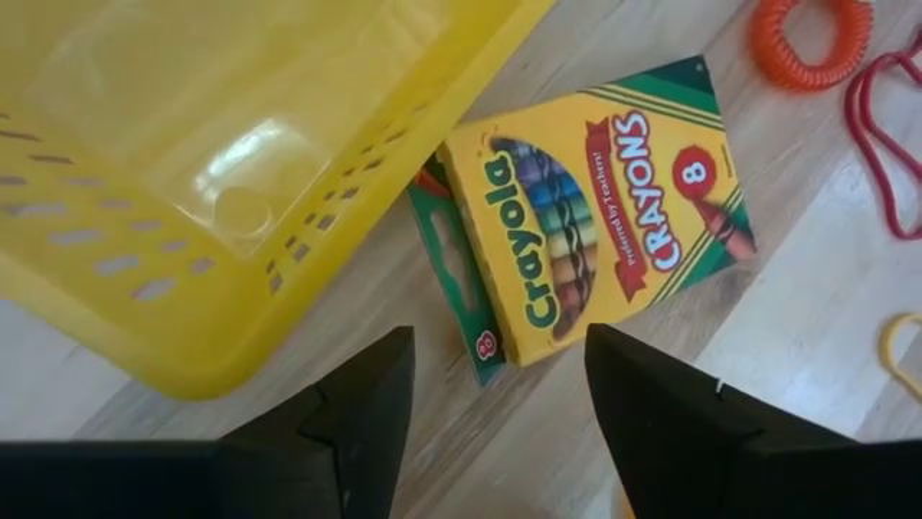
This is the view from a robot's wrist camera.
(1) With x growing to the right, is centre_x minus the yellow basket seen at [189, 172]'s x less than zero?
Solution: No.
(2) Starting from the centre of the picture, which direction leads away from the yellow basket seen at [189, 172], left or right?
Solution: Right.
